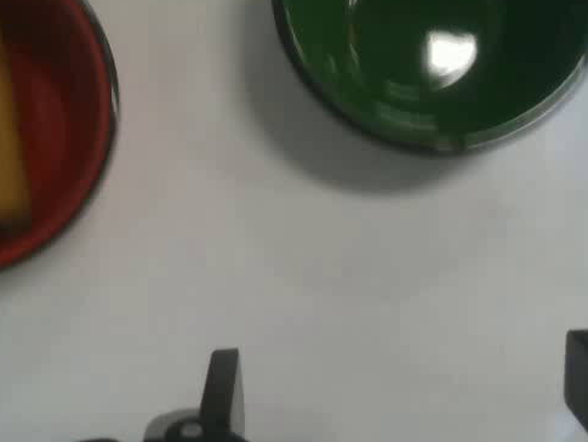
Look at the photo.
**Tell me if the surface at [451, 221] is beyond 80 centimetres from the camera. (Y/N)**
N

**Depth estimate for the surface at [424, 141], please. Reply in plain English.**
The surface at [424, 141] appears at a camera distance of 33.5 centimetres.

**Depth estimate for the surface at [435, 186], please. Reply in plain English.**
The distance from the camera to the surface at [435, 186] is 38.3 centimetres.

